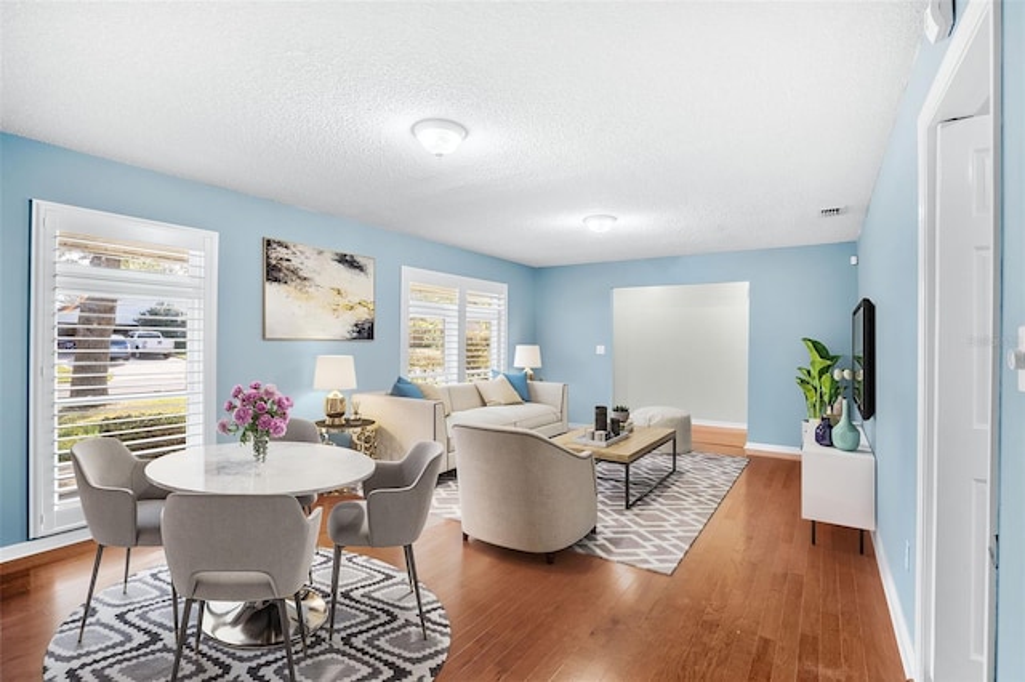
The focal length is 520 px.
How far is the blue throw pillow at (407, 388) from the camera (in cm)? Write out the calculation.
Edge pixels: (390, 390), (424, 395)
Physical size ≈ 34.3 cm
Apparent size = √((424 - 390)² + (395 - 390)²) = 34 px
Distance = focal length · physical size / apparent size = 520 · 34.3 / 34 = 524.6 cm
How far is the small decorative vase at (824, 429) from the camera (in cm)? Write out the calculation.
Edge pixels: (824, 416), (823, 446)
Physical size ≈ 21.1 cm
Apparent size = √((824 - 823)² + (446 - 416)²) = 30 px
Distance = focal length · physical size / apparent size = 520 · 21.1 / 30 = 365.7 cm
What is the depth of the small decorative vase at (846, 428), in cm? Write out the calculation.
Edge pixels: (846, 398), (846, 451)
Physical size ≈ 35.6 cm
Apparent size = 451 - 398 = 53 px
Distance = focal length · physical size / apparent size = 520 · 35.6 / 53 = 349.3 cm
